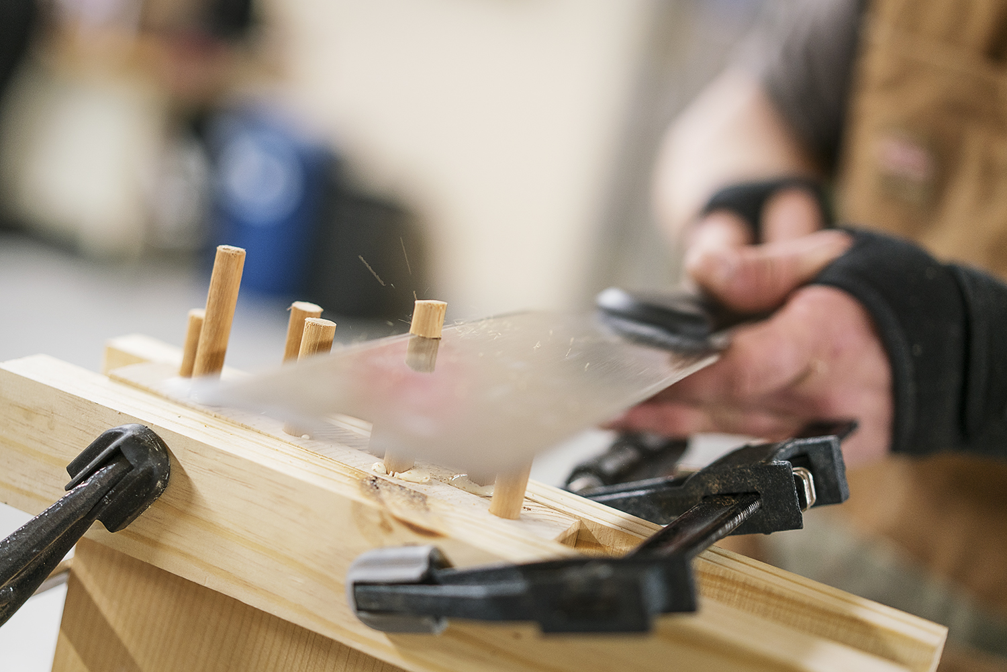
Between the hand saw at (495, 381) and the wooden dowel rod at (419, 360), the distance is three centimetres.
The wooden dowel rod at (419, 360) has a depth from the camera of forty-six centimetres.
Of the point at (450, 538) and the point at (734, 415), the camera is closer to the point at (450, 538).
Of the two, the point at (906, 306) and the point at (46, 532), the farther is the point at (906, 306).
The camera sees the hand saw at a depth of forty-five centimetres.
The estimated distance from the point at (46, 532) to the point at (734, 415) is forty-one centimetres.
